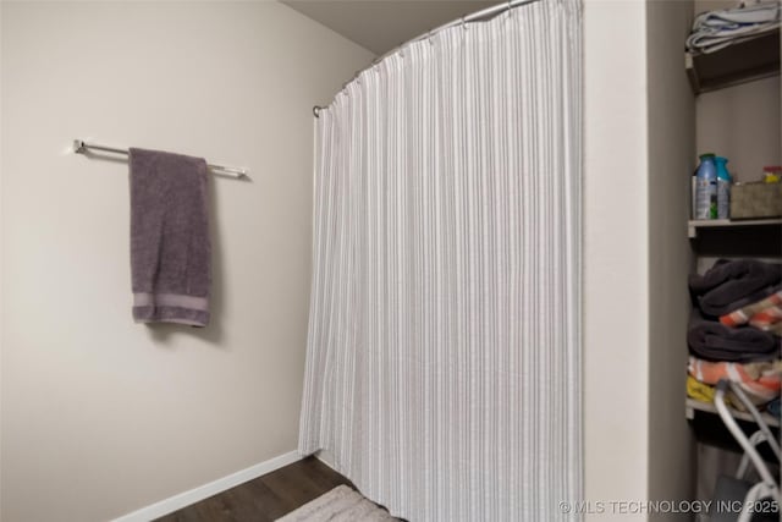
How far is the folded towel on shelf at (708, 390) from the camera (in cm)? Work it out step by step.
Endpoints: (685, 383), (742, 407)
Physical span ≈ 19.7 cm
Span in the image = √((742 − 685)² + (407 − 383)²) = 62 px
Focal length ≈ 350 px
Depth = focal length × physical span ÷ span in the image = 350 × 19.7 ÷ 62 = 111.2 cm
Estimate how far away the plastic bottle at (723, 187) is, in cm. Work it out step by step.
Endpoints: (722, 156), (724, 219)
Physical span ≈ 21.8 cm
Span in the image = √((724 − 722)² + (219 − 156)²) = 63 px
Depth = focal length × physical span ÷ span in the image = 350 × 21.8 ÷ 63 = 121.1 cm
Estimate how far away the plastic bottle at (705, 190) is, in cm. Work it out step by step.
Endpoints: (705, 153), (705, 219)
Physical span ≈ 23.1 cm
Span in the image = 219 − 153 = 66 px
Depth = focal length × physical span ÷ span in the image = 350 × 23.1 ÷ 66 = 122.5 cm
